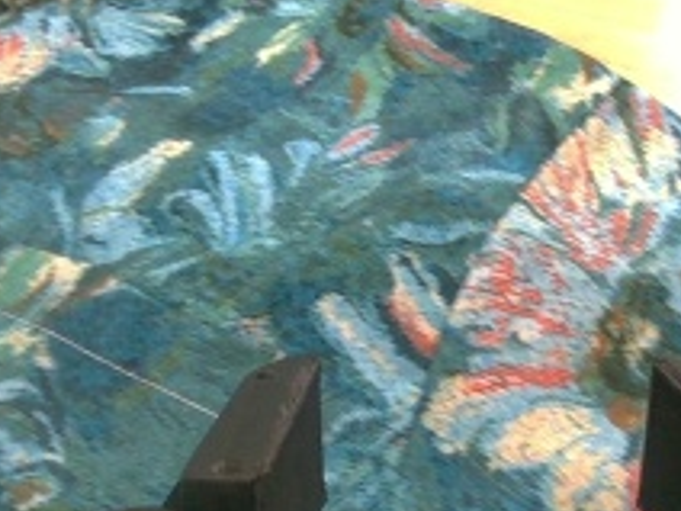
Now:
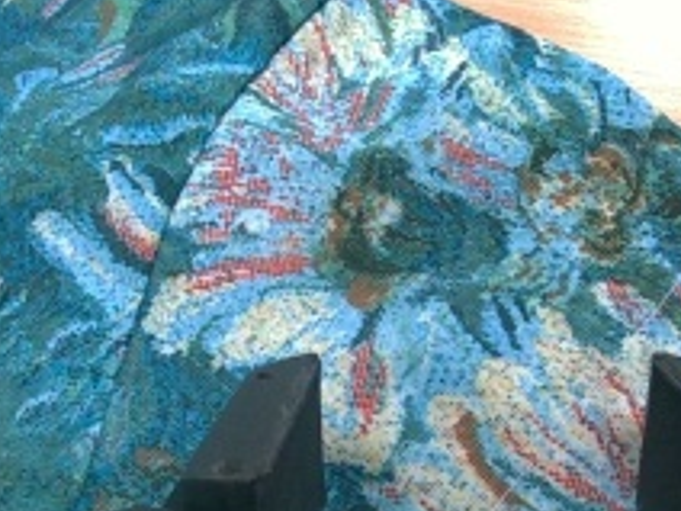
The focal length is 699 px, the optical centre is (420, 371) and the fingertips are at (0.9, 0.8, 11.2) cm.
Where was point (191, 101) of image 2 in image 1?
[473, 206]
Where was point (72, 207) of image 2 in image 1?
[357, 293]
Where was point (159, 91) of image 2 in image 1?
[444, 193]
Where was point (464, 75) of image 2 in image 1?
out of view
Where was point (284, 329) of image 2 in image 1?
[553, 439]
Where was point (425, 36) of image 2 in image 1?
[678, 164]
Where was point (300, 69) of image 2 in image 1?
[563, 181]
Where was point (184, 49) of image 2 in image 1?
[463, 152]
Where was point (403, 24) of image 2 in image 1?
[654, 148]
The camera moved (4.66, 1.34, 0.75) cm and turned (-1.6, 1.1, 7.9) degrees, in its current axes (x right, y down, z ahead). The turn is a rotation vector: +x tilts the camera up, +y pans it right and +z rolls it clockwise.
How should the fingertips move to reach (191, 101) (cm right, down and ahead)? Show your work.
In image 1: (473, 206)
Lens distortion: small
Without the rotation = (473, 206) rotated by (1.6, -1.1, -7.9) degrees = (435, 181)
Disparity in x = 435 - 191 = 244 px
Pixels from centre = 435 - 420 = 15 px
Depth = (focal length · move right - pixels from centre · move ahead) / disparity = (699 · 4.66 - 15 · 0.75) / 244 = (3257.34 - 11.25) / 244 = 3246.09 / 244 = 13.3 cm
Right of the camera = (x - centre x) · depth / focal length = (191 - 420) · 13.3 / 699 = -4.4 cm
Down from the camera = (y - centre y) · depth / focal length = (101 - 371) · 13.3 / 699 = -5.1 cm
Offset = (right, down, depth) - fingertips = (-4.4, -5.1, 13.3) - (0.9, 0.8, 11.2) = (-5.3, -5.9, 2.1) cm
Between the fingers? no
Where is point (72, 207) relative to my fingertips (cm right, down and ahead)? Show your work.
In image 1: (357, 293)
Lens distortion: small
Without the rotation = (357, 293) rotated by (1.6, -1.1, -7.9) degrees = (332, 283)
Disparity in x = 332 - 72 = 260 px
Pixels from centre = 332 - 420 = -88 px
Depth = (focal length · move right - pixels from centre · move ahead) / disparity = (699 · 4.66 - (-88) · 0.75) / 260 = (3257.34 - (-66)) / 260 = 3323.34 / 260 = 12.8 cm
Right of the camera = (x - centre x) · depth / focal length = (72 - 420) · 12.8 / 699 = -6.4 cm
Down from the camera = (y - centre y) · depth / focal length = (207 - 371) · 12.8 / 699 = -3.0 cm
Offset = (right, down, depth) - fingertips = (-6.4, -3.0, 12.8) - (0.9, 0.8, 11.2) = (-7.3, -3.8, 1.6) cm
Between the fingers? no
